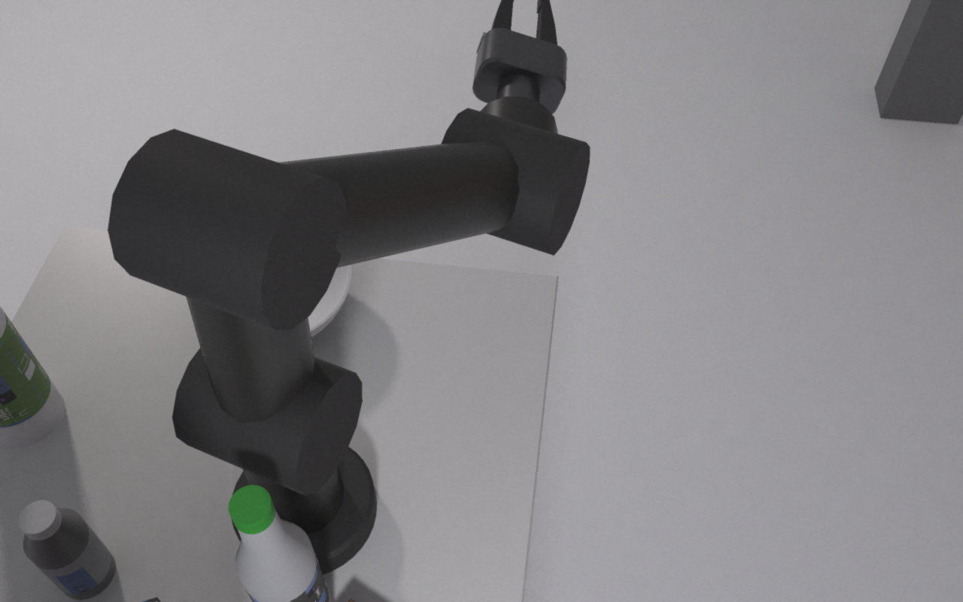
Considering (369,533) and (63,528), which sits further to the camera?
(369,533)

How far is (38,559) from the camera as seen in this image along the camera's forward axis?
0.776m

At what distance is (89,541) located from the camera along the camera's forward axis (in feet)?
2.642

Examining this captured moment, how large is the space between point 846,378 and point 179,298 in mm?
1279

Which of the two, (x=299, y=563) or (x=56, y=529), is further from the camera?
(x=56, y=529)

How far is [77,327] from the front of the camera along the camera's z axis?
3.391ft

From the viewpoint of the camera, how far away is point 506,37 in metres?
0.897

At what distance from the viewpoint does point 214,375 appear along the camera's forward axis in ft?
2.182

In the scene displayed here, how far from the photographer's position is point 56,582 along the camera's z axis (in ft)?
2.661

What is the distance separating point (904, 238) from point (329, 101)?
1.369m

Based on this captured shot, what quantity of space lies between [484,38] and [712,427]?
1033 millimetres

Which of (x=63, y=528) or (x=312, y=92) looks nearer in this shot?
(x=63, y=528)

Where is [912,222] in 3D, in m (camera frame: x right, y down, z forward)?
(0.947, -0.172, 2.024)

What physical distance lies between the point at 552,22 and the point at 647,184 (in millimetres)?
1166

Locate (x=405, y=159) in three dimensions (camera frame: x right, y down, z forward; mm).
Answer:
(-57, -105, 685)

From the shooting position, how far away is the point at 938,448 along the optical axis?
1.682 m

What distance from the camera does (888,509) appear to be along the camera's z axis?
1609 millimetres
